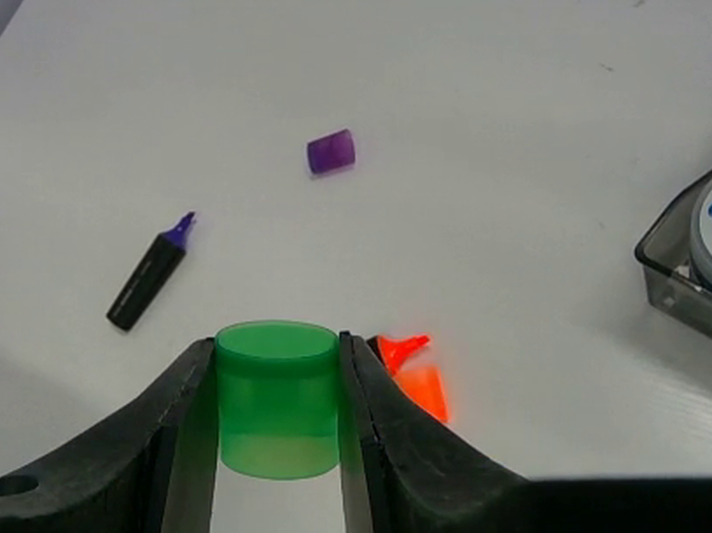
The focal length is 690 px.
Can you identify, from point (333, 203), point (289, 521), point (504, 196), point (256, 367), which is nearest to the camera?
point (256, 367)

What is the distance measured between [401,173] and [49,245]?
1.005 ft

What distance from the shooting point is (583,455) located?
352 millimetres

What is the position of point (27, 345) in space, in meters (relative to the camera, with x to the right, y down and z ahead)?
(-0.259, 0.062, 0.525)

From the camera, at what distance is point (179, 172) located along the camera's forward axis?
537mm

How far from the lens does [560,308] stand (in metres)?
0.39

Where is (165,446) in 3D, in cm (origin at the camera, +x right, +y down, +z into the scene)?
(-2.4, 2.3, 8.6)

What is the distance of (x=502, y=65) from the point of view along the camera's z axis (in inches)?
18.22

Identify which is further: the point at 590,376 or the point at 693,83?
the point at 693,83

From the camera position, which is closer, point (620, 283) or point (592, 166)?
point (620, 283)

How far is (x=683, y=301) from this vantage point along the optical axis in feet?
1.07

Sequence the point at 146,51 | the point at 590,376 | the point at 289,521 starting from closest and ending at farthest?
the point at 590,376
the point at 289,521
the point at 146,51

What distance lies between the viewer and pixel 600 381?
36.3 cm

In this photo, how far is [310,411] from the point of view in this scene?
135 millimetres

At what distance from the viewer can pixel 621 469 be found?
0.34 metres

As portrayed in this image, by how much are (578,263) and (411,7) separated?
9.46 inches

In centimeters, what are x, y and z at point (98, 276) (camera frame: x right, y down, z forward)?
(-20.1, 0.8, 52.6)

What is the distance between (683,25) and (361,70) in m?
0.21

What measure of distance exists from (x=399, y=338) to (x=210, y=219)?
179 mm

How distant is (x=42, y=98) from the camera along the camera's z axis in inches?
25.58

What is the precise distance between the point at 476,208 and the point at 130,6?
16.92 inches

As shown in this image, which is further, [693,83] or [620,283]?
[693,83]
